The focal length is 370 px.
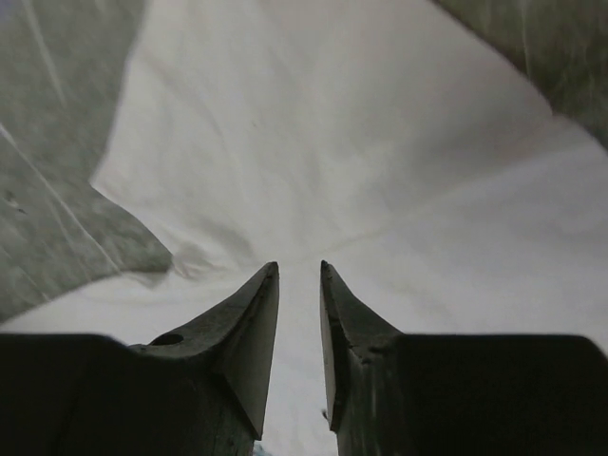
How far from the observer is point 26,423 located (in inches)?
1.16

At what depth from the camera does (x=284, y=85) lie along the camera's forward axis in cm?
19.2

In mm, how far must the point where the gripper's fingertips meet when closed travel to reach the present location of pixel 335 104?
90

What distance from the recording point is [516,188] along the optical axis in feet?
0.579

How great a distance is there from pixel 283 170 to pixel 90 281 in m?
0.199

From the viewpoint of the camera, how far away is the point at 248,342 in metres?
0.092

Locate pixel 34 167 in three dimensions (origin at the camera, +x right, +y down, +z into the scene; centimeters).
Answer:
(-20.2, -4.3, 26.9)

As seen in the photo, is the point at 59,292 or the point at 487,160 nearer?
the point at 487,160

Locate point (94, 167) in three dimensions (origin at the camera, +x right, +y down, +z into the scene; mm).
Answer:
(-147, -40, 252)

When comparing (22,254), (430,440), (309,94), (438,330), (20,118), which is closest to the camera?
(430,440)

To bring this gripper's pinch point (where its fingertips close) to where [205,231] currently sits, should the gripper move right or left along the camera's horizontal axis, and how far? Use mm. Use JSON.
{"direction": "left", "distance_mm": 63}

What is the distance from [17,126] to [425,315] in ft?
0.989

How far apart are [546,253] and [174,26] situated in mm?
225

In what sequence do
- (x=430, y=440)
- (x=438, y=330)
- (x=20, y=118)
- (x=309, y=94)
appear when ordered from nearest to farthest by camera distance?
1. (x=430, y=440)
2. (x=309, y=94)
3. (x=438, y=330)
4. (x=20, y=118)

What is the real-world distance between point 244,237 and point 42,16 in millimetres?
178

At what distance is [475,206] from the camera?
0.185m

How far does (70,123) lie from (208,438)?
249 millimetres

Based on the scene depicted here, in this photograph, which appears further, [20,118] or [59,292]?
[59,292]

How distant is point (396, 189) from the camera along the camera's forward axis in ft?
0.637

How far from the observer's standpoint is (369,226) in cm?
20.7

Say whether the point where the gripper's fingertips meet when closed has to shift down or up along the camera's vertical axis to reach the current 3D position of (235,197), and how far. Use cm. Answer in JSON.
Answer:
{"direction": "up", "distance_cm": 3.6}

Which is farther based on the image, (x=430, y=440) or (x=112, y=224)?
(x=112, y=224)

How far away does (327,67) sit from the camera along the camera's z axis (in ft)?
0.599

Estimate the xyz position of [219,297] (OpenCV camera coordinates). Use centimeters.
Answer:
(-6.4, 5.0, 26.0)

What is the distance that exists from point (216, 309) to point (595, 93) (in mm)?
172

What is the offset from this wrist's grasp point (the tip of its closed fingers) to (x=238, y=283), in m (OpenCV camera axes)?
(-0.043, 0.020, 0.102)

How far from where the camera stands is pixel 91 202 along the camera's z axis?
26.5 cm
